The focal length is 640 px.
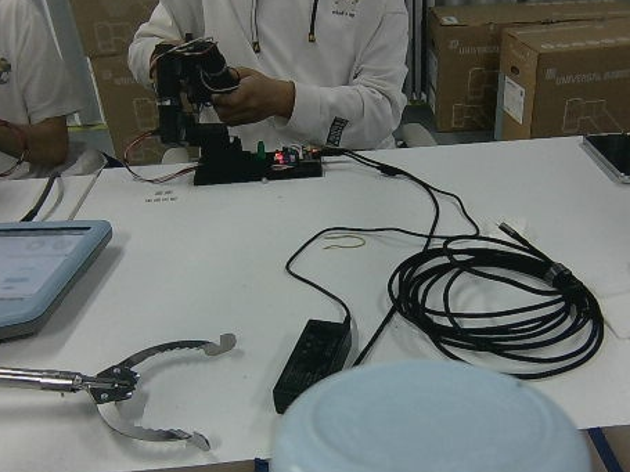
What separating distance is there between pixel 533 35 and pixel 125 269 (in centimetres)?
221.0

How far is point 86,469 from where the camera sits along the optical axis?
550 millimetres

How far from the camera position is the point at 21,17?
4.359 ft

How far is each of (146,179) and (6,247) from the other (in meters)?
0.263

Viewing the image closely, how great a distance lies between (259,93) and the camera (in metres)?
1.169

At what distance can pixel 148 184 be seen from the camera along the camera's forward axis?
102.3cm

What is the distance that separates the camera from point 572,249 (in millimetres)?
774

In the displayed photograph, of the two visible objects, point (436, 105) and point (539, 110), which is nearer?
point (539, 110)

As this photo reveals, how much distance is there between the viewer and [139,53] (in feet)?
4.711

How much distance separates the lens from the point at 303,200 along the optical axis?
3.084ft

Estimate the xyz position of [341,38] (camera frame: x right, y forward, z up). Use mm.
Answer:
(54, 1328, 400)

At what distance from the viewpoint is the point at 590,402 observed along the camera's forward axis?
0.564 m

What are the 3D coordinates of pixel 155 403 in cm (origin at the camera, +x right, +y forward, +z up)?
(-14.9, 61.2, -15.8)

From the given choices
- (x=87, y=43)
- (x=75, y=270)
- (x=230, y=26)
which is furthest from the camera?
(x=87, y=43)

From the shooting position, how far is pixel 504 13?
2.875 meters

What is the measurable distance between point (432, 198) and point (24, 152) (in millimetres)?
799

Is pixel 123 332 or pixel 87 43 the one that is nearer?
pixel 123 332

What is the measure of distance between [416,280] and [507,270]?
0.112 meters

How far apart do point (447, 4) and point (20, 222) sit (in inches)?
104.99

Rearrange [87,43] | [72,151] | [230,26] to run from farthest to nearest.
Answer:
[87,43] → [72,151] → [230,26]

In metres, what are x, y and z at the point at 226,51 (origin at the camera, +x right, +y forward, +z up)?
(-0.175, 1.329, 0.367)

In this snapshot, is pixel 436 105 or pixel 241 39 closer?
pixel 241 39

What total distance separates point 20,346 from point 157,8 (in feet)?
3.050
